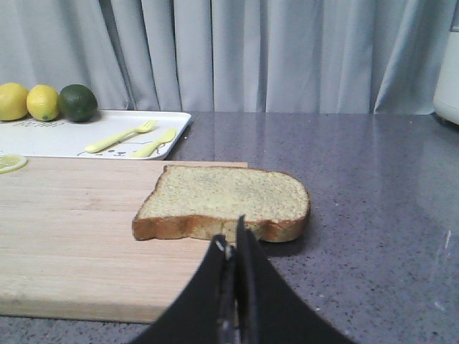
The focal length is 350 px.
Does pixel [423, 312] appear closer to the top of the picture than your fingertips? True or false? False
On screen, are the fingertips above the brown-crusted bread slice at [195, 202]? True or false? False
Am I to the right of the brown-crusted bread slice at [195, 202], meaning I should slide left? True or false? True
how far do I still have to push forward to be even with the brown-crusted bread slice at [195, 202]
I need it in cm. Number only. 16.8
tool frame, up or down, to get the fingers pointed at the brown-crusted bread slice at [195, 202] down
